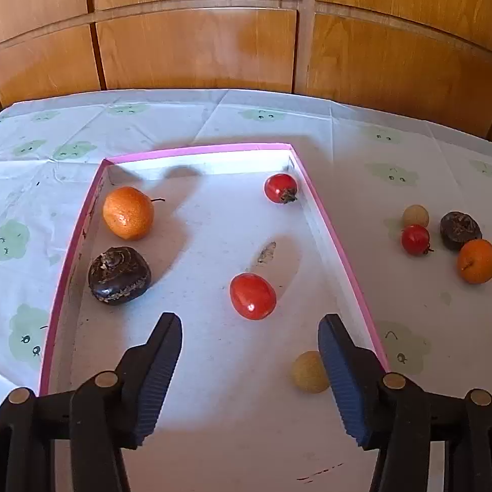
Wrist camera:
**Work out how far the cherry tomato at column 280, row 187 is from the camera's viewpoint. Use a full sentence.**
The cherry tomato at column 280, row 187 appears at a camera distance of 258 mm.

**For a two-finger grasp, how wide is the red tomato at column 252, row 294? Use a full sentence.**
Edge to edge, the red tomato at column 252, row 294 spans 31 mm.

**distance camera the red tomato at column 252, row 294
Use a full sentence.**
Relative to the camera, the red tomato at column 252, row 294 sits at a depth of 184 mm.

